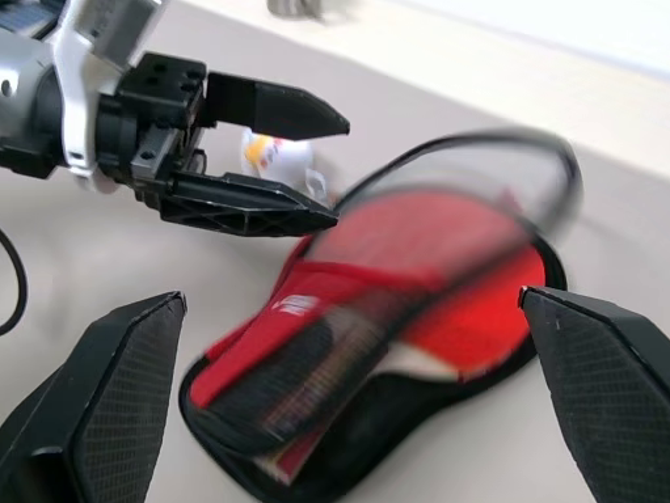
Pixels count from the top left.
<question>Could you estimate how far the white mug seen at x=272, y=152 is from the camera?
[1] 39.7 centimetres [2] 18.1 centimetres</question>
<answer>1</answer>
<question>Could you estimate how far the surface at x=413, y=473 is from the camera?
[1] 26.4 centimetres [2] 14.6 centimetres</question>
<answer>1</answer>
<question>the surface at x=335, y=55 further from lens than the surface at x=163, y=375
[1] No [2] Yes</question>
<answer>2</answer>
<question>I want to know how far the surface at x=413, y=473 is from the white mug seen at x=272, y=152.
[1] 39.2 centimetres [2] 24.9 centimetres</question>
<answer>2</answer>
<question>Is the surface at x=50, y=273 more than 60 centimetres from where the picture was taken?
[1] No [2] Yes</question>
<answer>1</answer>
